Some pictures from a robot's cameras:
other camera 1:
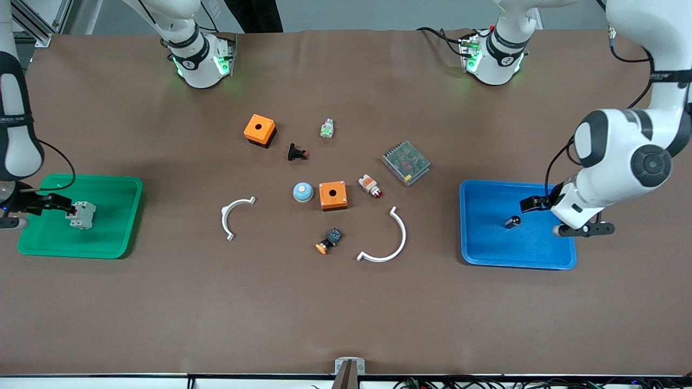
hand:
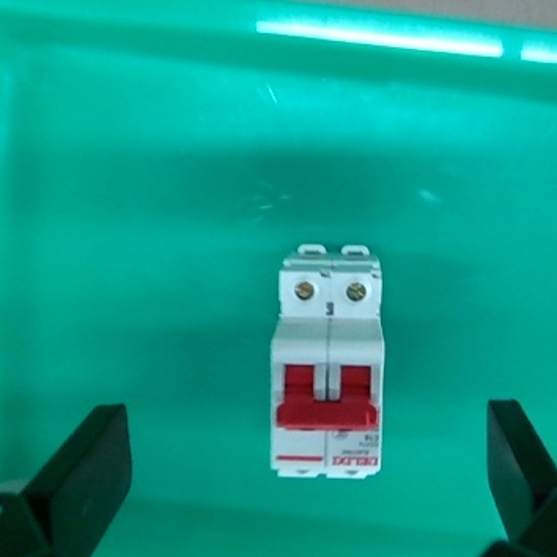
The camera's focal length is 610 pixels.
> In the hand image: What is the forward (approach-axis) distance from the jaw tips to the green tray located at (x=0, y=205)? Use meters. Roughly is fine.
0.09
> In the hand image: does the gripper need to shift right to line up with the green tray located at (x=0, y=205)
no
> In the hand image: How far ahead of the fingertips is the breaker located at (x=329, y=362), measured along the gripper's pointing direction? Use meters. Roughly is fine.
0.03
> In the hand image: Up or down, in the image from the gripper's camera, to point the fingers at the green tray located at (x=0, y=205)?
up
